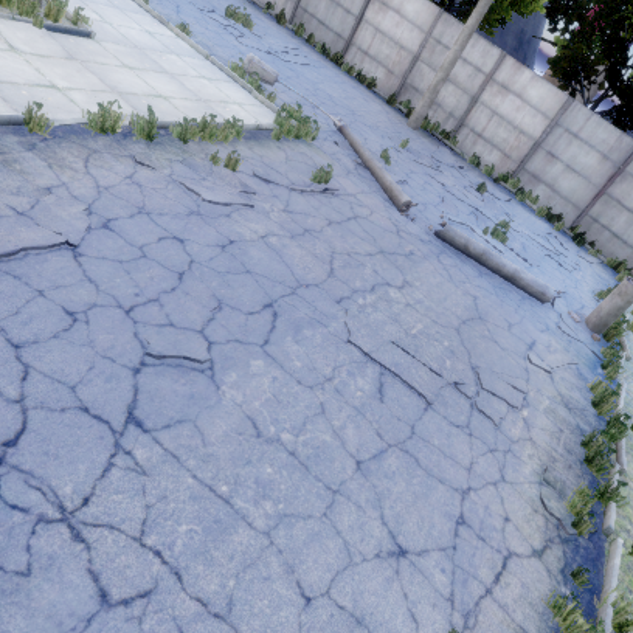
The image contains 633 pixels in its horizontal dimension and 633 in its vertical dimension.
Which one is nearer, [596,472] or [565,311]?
[596,472]

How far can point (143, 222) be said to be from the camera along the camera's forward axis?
6.49 meters

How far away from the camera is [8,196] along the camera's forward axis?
580 cm

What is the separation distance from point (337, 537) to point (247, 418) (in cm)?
137

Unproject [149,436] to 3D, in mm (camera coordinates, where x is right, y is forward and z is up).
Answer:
(-1343, 4395, -980)

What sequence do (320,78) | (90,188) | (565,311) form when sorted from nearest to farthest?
(90,188), (565,311), (320,78)

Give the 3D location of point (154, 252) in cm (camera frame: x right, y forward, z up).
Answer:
(-187, 616, 79)

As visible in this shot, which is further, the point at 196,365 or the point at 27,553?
the point at 196,365

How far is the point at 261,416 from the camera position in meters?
5.03

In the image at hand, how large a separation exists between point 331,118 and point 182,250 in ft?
27.5

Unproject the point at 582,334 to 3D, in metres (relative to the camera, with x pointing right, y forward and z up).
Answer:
(6.01, 10.50, -0.39)

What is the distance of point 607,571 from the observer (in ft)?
17.7

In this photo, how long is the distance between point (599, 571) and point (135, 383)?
5.38 m

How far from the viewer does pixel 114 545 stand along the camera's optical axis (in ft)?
12.1

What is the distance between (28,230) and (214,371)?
244 cm

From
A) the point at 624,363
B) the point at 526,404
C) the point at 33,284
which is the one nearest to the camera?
the point at 33,284

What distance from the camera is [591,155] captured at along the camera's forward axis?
642 inches

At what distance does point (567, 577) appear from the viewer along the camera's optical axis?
16.9 ft

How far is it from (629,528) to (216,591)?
5483 millimetres

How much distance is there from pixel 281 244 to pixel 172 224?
1.59 m

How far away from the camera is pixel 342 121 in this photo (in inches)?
511

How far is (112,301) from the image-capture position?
532cm

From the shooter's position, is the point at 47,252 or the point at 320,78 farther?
the point at 320,78
